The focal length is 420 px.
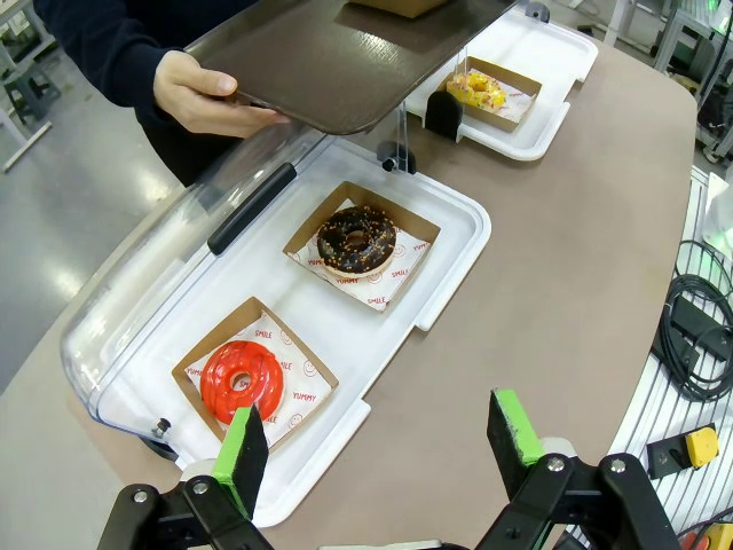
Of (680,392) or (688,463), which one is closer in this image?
(688,463)

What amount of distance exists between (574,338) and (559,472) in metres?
0.40

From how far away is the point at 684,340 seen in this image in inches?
21.88

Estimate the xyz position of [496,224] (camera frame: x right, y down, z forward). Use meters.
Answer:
(0.171, -0.074, 0.522)

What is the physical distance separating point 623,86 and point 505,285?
0.56 metres

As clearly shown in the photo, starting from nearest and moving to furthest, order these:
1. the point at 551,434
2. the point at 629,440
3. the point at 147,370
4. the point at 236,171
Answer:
the point at 236,171 < the point at 551,434 < the point at 147,370 < the point at 629,440

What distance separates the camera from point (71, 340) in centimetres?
28.9

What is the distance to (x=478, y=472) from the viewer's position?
0.39 m

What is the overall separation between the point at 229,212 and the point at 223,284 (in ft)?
0.64

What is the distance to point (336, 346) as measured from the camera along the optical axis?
0.45 m

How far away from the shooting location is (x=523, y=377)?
1.416ft

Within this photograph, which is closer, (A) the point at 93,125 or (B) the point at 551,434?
(B) the point at 551,434

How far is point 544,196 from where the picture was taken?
0.54 meters

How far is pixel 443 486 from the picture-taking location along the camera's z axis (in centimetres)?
38.6

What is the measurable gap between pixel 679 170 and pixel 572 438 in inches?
20.08

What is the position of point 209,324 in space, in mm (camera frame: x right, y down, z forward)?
(-188, 53, 472)

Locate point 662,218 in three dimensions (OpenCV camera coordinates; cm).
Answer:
(45.2, -9.5, 51.3)

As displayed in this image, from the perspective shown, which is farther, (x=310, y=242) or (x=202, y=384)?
(x=310, y=242)

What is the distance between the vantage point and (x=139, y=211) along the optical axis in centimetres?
175.6

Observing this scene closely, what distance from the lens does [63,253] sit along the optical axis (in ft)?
5.52

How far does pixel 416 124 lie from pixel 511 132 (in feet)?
0.48

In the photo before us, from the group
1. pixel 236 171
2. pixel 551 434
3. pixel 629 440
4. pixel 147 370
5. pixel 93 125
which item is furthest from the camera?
pixel 93 125

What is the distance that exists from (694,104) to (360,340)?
877 millimetres
